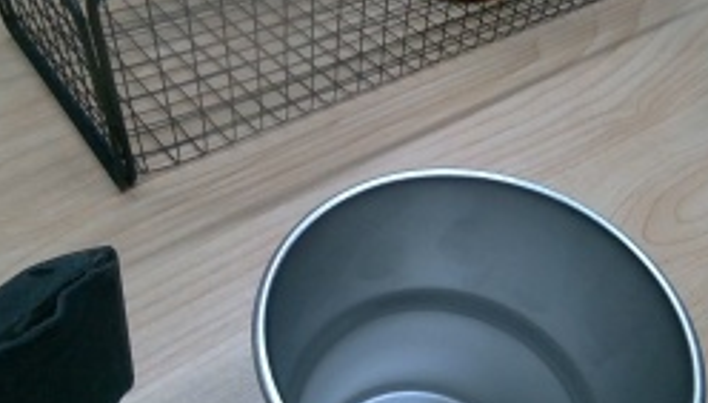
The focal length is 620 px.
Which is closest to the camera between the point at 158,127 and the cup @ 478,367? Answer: the cup @ 478,367
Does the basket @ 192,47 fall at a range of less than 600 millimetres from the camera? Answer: yes
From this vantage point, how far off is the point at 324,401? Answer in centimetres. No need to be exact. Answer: around 17 centimetres
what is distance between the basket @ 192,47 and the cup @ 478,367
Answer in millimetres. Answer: around 226 millimetres
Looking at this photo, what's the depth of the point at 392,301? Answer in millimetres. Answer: around 159 millimetres
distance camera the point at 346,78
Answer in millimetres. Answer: around 308 millimetres
